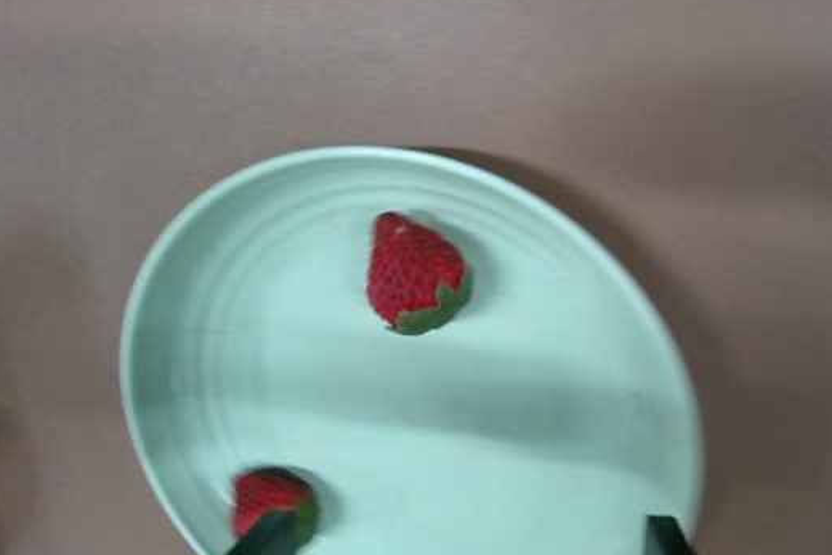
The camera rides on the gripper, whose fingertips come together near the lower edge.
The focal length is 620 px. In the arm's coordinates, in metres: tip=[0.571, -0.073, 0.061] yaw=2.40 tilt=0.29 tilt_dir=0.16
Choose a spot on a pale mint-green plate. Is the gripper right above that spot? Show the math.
Pale mint-green plate: pixel (489, 456)
Spot straight below the gripper: (512, 438)
Error right in the image ≈ -0.009 m
Error up in the image ≈ -0.008 m
Image right, in the arm's axes = (cos(yaw), sin(yaw)) = (cos(2.40), sin(2.40)) = (-0.737, 0.675)
Image up, in the arm's axes = (-sin(yaw), cos(yaw)) = (-0.675, -0.737)
Move = error right × image right + error up × image up = -0.009 × (-0.737, 0.675) + (-0.008) × (-0.675, -0.737) = (0.012, 0.000) m
New position = tip + move = (0.571, -0.073) + (0.012, 0.000) = (0.583, -0.073) m
Length of the move = √(0.012² + 0.000²) = 0.012 m
Lined up (within 0.02 m)? 0.012 < 0.02, so yes
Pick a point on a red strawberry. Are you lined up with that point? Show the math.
Red strawberry: pixel (420, 278)
Spot straight below the gripper: (512, 438)
Error right in the image ≈ -0.020 m
Error up in the image ≈ 0.065 m
Image right, in the arm's axes = (cos(yaw), sin(yaw)) = (cos(2.40), sin(2.40)) = (-0.737, 0.675)
Image up, in the arm's axes = (-sin(yaw), cos(yaw)) = (-0.675, -0.737)
Move = error right × image right + error up × image up = -0.020 × (-0.737, 0.675) + 0.065 × (-0.675, -0.737) = (-0.029, -0.061) m
New position = tip + move = (0.571, -0.073) + (-0.029, -0.061) = (0.542, -0.134) m
Length of the move = √((-0.029)² + (-0.061)²) = 0.068 m
Lined up (within 0.02 m)? 0.068 ≥ 0.02, so no
